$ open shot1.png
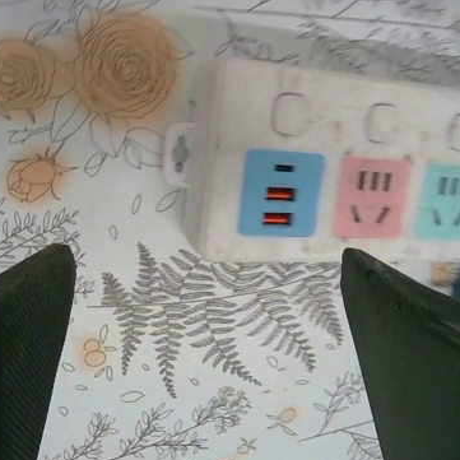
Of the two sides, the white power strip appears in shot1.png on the right.
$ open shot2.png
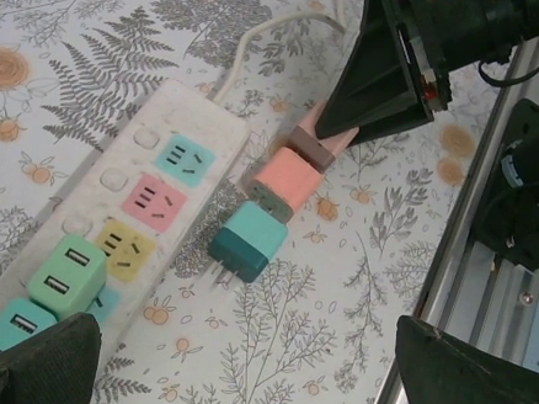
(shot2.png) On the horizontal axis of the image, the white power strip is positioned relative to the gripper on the left.
